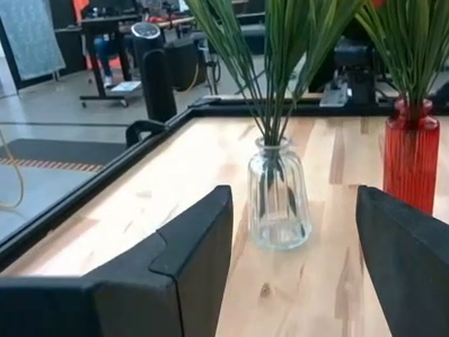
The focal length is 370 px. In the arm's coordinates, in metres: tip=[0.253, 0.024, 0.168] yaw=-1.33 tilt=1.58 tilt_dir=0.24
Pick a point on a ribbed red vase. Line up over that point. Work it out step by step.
Ribbed red vase: at (411, 154)
Spot straight below the gripper: below the image
Offset right in the image ≈ 0.129 m
Offset up in the image ≈ 0.237 m
Image right, in the arm's axes = (cos(yaw), sin(yaw)) = (cos(-1.33), sin(-1.33)) = (0.238, -0.971)
Image up, in the arm's axes = (-sin(yaw), cos(yaw)) = (0.971, 0.238)
Move = offset right · image right + offset up · image up = 0.129 · (0.238, -0.971) + 0.237 · (0.971, 0.238) = (0.261, -0.069) m
Target = tip + move = (0.253, 0.024) + (0.261, -0.069) = (0.514, -0.045) m
Distance to move = √(0.261² + (-0.069)²) = 0.270 m
Lined up to begin with (within 0.02 m)? 0.270 ≥ 0.02, so no
